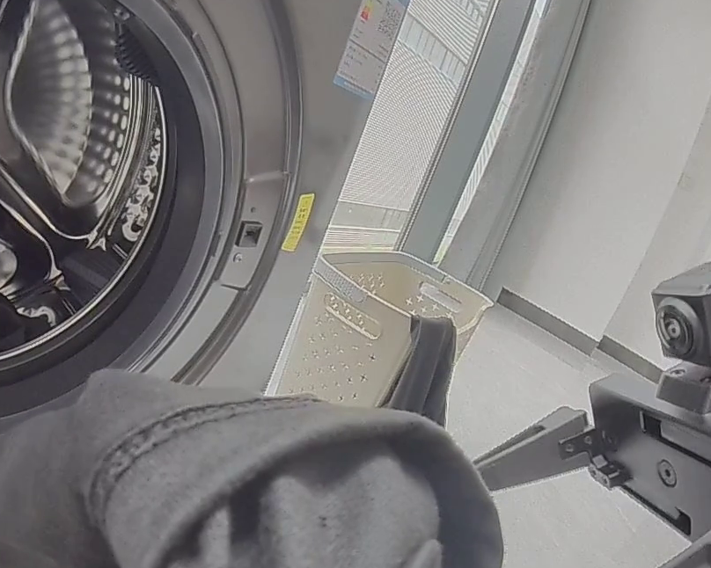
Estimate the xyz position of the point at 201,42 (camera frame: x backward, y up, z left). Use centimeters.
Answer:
(-24.4, 14.6, 8.8)

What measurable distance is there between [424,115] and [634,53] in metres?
1.134

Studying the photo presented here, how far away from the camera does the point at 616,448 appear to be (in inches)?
7.39

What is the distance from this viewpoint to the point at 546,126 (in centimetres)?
211.5

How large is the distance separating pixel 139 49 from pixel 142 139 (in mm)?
290

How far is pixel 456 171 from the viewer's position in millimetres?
2046

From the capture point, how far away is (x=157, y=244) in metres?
0.344

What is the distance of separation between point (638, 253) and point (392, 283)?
1635 mm

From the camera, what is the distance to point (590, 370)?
81.91 inches

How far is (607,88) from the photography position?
6.516ft

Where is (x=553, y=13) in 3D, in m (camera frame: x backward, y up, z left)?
(-1.863, 1.209, -0.937)

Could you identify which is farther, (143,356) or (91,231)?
(91,231)

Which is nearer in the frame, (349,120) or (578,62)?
(349,120)

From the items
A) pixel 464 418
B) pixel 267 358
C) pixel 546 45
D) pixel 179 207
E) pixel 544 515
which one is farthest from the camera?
pixel 546 45

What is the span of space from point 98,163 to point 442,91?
62.34 inches

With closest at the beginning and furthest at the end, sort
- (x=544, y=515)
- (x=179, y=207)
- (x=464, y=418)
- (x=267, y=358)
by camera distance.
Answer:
(x=179, y=207), (x=267, y=358), (x=544, y=515), (x=464, y=418)

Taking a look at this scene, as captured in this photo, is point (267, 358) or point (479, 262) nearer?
point (267, 358)

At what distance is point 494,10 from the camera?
178.3cm

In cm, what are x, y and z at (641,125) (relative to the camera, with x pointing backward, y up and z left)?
(-194.7, 72.3, -135.7)

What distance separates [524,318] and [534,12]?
1512 millimetres

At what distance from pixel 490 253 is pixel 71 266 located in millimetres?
2047

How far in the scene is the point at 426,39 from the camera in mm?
1523

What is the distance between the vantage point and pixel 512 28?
1.846 m
